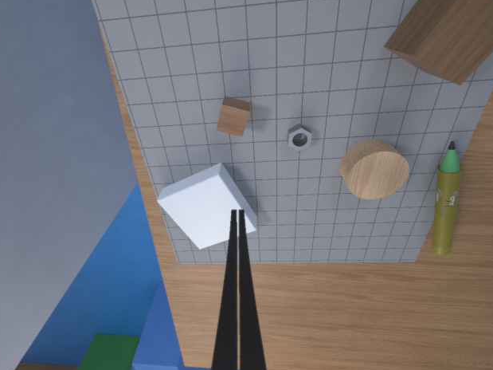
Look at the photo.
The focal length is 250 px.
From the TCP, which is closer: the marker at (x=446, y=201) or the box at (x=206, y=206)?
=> The box.
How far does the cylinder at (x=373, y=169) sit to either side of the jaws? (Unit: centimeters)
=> 11.7 cm right.
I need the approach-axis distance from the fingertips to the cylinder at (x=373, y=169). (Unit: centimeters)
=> 9.1 cm.
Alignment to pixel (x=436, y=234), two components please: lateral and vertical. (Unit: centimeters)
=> 21.1 cm right / 11.5 cm down.
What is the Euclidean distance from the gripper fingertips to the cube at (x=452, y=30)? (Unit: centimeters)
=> 16.0 cm.
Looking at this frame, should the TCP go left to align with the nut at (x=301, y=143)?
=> No.
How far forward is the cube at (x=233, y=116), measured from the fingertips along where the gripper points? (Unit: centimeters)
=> 9.7 cm.
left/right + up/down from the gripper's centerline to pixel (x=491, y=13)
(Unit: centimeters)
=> 13.9 cm right / 8.3 cm up.
